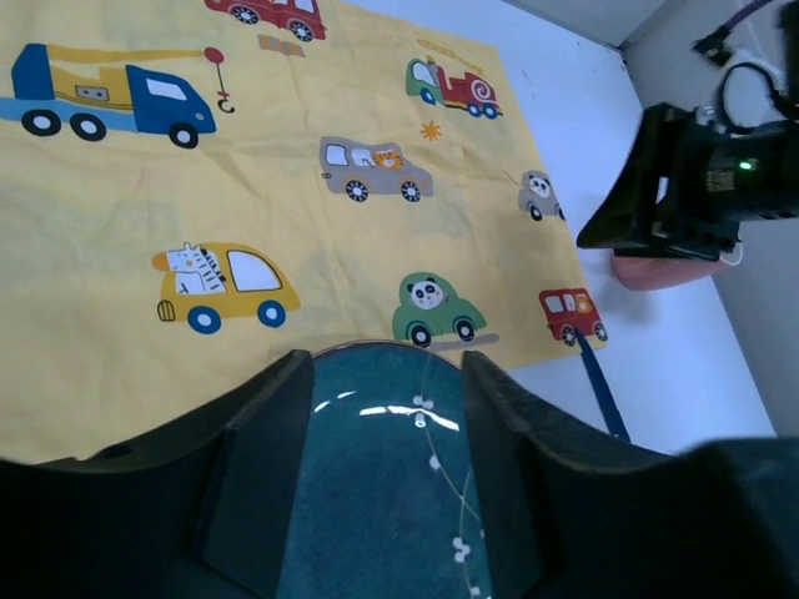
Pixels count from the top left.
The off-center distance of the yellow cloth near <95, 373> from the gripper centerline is 15 cm left.
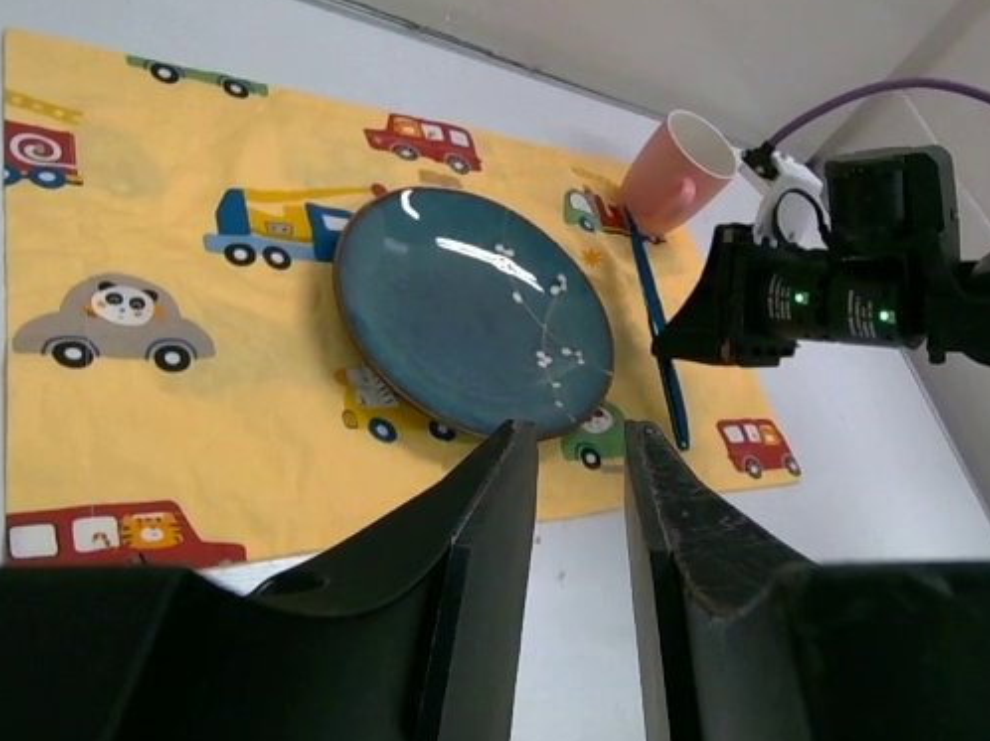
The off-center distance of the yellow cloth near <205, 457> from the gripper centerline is 20 cm left.
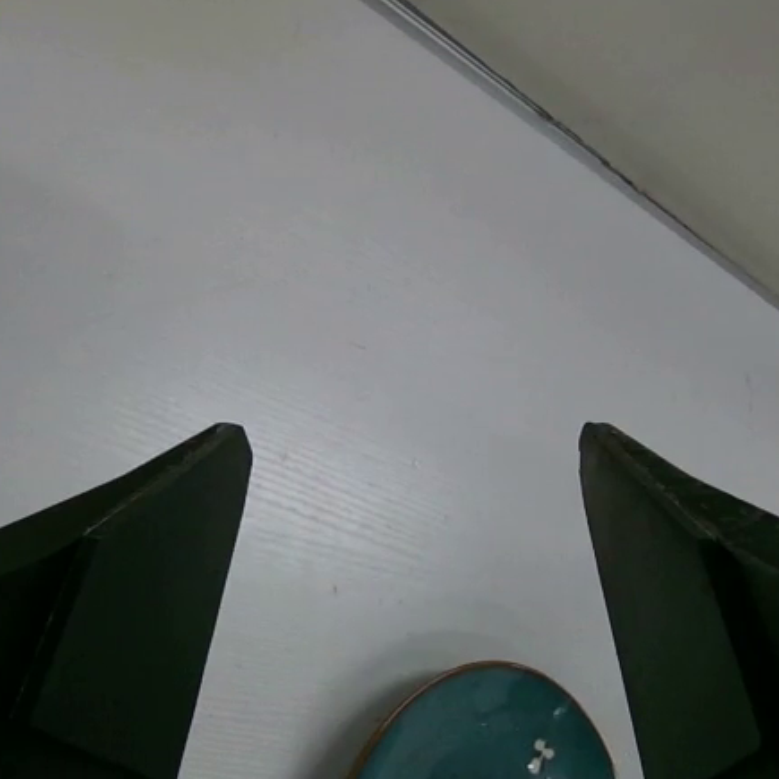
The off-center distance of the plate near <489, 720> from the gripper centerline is 4 cm right.
